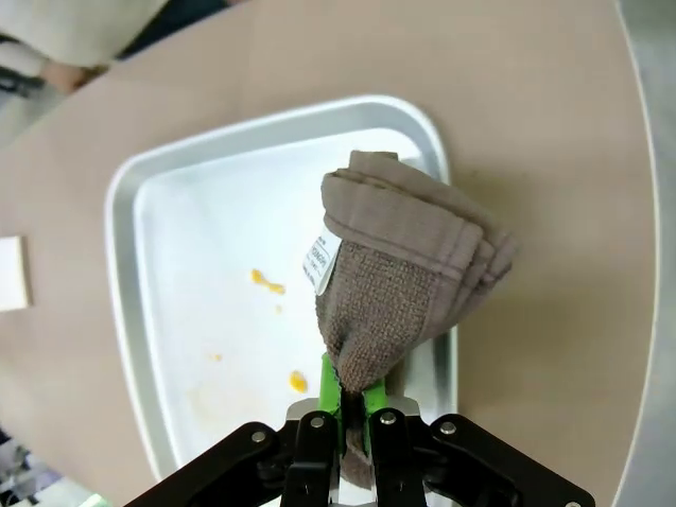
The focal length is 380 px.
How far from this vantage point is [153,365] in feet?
1.12

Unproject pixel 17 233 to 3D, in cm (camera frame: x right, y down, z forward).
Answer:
(-49.7, -3.3, 45.3)

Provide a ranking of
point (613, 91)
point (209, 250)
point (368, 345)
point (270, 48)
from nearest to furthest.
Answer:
point (368, 345) < point (613, 91) < point (270, 48) < point (209, 250)

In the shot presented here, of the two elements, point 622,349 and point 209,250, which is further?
point 209,250

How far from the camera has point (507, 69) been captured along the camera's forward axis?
21.6 centimetres

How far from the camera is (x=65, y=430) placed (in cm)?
45.9

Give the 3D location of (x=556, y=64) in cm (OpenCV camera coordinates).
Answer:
(14.2, -12.4, 20.3)

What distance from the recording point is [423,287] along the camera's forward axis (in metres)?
0.11

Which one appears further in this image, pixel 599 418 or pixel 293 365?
pixel 293 365

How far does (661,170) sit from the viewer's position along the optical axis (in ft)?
0.61

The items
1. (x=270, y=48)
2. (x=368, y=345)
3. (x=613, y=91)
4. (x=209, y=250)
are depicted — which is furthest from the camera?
(x=209, y=250)

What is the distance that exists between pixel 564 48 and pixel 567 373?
0.22 m

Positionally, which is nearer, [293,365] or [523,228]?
[523,228]

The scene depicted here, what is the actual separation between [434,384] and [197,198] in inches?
9.26

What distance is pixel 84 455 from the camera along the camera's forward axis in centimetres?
44.6

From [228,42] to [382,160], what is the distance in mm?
247

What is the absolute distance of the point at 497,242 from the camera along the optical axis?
0.11 metres

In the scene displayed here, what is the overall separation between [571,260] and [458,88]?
13.2cm

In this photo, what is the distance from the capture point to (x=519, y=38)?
0.690 feet

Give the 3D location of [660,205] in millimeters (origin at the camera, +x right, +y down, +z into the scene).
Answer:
(211, -33, 188)

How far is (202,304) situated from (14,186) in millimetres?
444

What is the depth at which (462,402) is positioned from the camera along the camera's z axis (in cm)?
24.8

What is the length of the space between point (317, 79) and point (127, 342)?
0.29 meters
